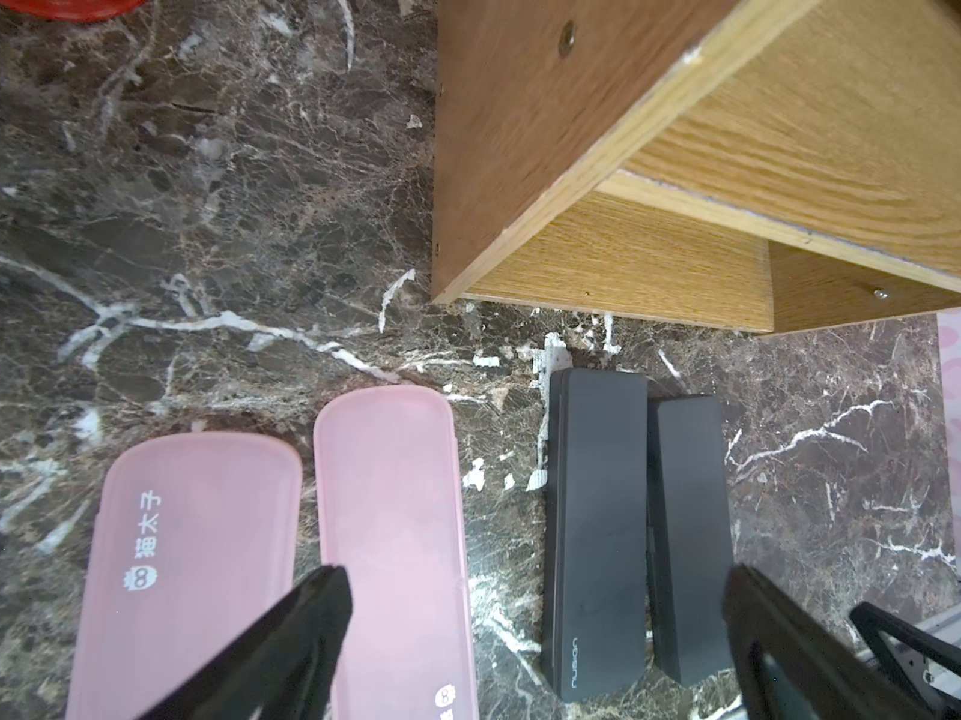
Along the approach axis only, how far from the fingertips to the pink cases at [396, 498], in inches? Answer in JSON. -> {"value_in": 4.0}
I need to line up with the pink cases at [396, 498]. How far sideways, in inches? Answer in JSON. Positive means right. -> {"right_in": -3.0}
